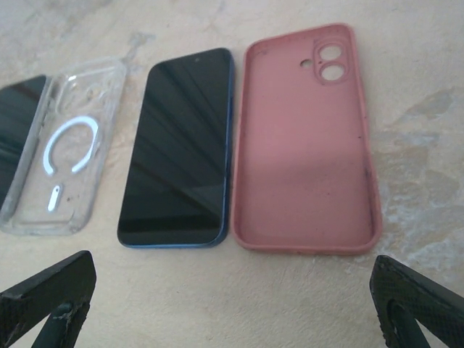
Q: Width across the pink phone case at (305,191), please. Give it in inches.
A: Approximately 3.0 inches.
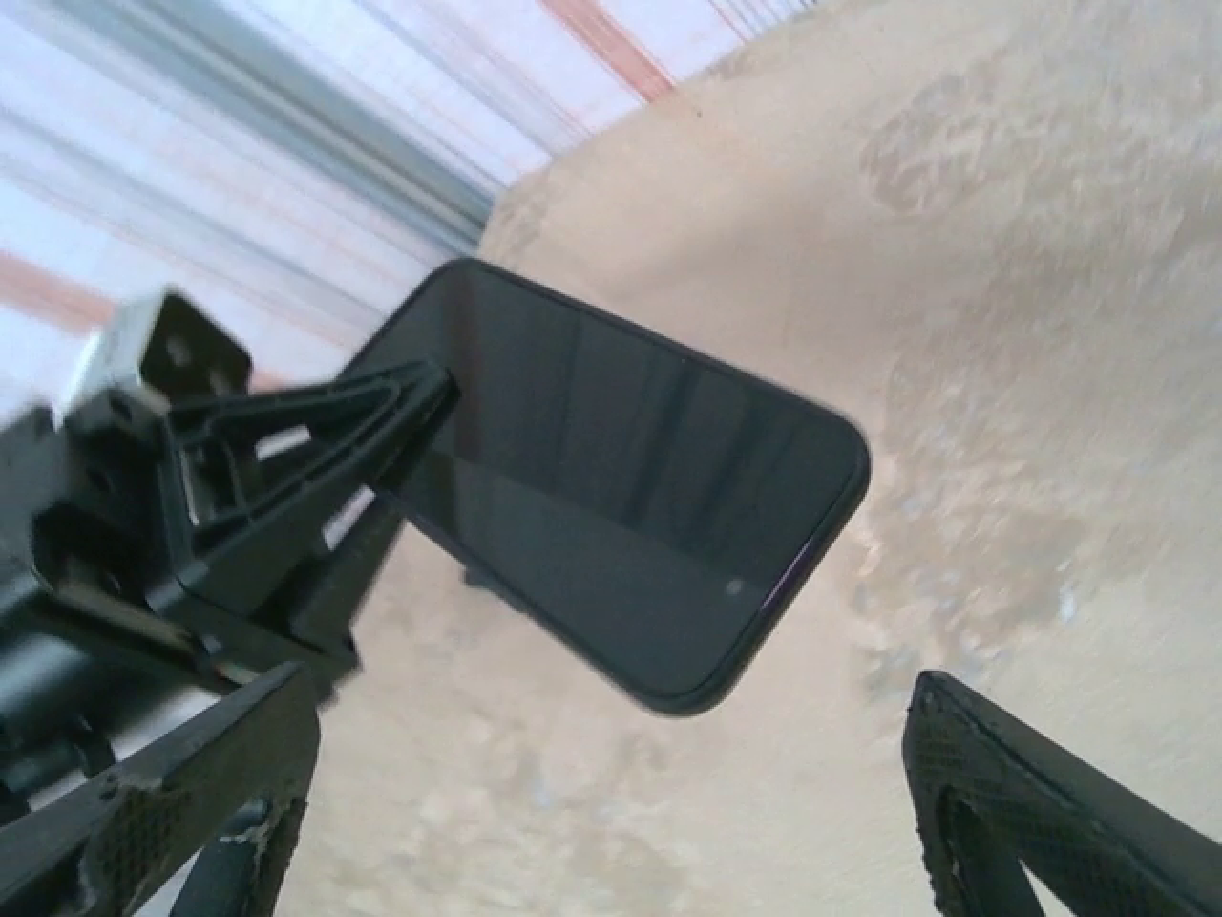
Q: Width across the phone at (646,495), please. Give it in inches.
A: Approximately 2.9 inches.
